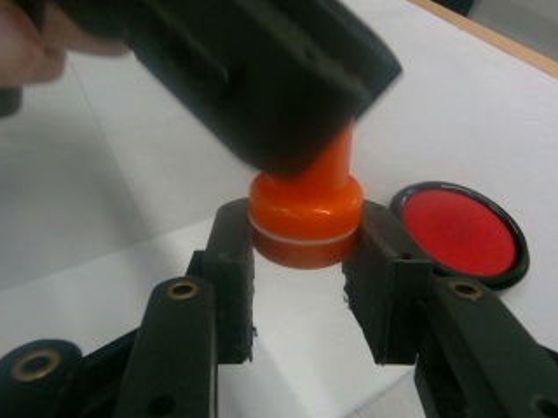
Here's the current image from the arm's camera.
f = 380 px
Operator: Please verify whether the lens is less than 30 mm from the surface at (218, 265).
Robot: No
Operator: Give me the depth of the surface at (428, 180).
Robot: About 23.4 cm
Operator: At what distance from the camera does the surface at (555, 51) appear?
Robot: About 133.1 cm
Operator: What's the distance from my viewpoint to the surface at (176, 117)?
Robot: About 24.5 cm
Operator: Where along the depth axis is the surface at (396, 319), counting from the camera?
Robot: About 7.5 cm
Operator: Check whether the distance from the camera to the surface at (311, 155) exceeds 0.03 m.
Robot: Yes
